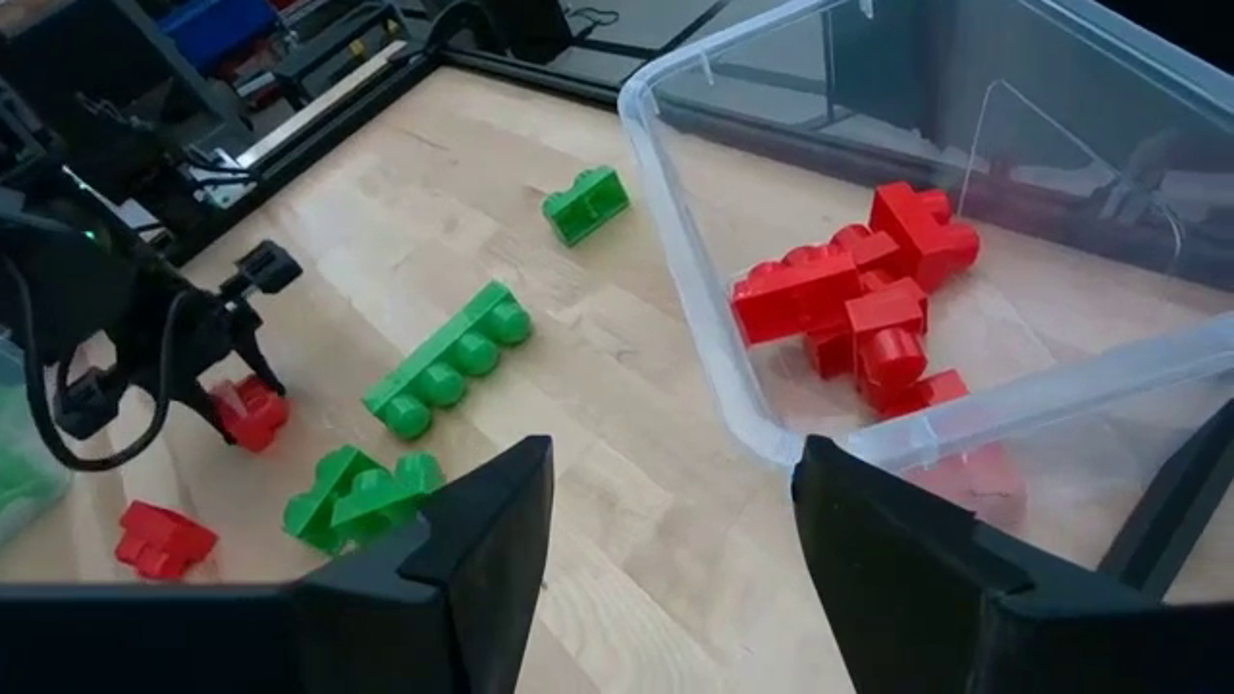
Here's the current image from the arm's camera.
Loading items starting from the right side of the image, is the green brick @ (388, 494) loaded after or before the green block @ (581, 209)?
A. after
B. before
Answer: A
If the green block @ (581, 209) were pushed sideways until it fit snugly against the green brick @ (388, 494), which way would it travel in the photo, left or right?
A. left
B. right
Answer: A
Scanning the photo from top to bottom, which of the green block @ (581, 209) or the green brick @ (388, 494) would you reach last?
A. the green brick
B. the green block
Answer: A
